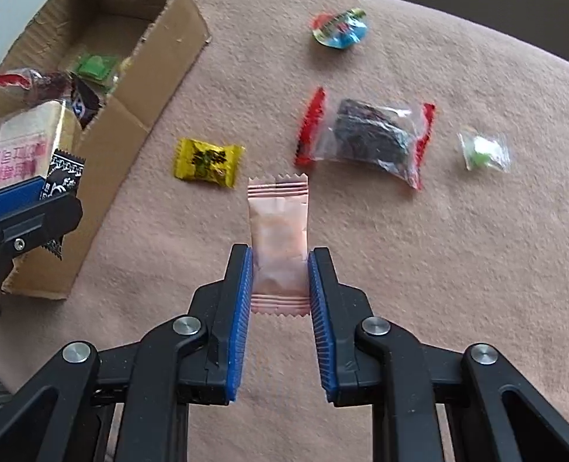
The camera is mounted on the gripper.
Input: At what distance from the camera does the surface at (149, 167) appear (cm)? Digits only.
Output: 24.8
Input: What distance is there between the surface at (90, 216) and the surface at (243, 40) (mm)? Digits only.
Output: 179
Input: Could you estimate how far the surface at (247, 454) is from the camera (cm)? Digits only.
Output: 20.1
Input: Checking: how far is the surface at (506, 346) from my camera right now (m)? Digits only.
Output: 0.187
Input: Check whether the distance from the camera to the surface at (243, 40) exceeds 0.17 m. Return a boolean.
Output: true
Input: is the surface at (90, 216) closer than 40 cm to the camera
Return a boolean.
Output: true
